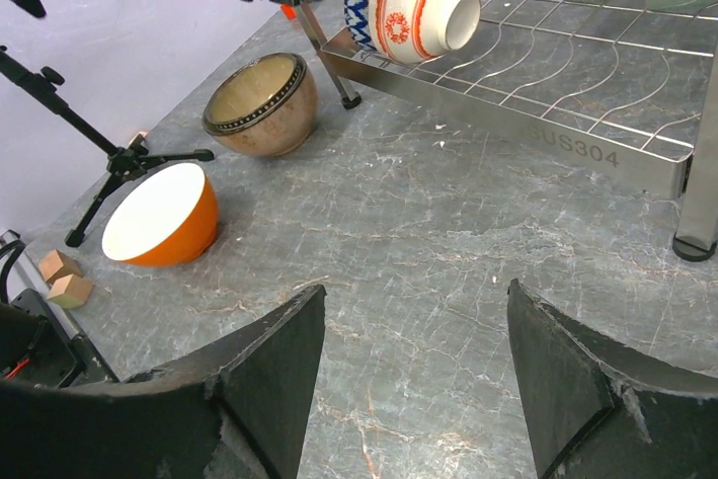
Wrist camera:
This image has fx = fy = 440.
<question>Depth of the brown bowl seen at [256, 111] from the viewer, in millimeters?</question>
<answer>approximately 429 millimeters</answer>
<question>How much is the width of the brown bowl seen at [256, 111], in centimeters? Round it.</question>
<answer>approximately 11 centimeters</answer>
